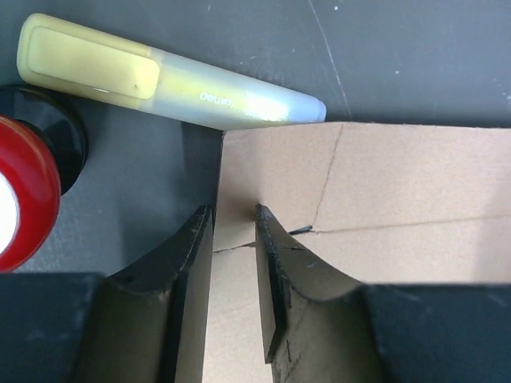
Please work out how wide the yellow highlighter is. A rough figure will do. Tell me briefly.
Answer:
About 1 inch, judging by the image.
For the cardboard at (405, 203) and the yellow highlighter, which is farther from the camera? Answer in a sentence.
Answer:
It would be the cardboard.
Tell me how long the yellow highlighter is, end to end. A rough figure will do. Answer in a sentence.
Answer:
I'd put the yellow highlighter at 4 inches.
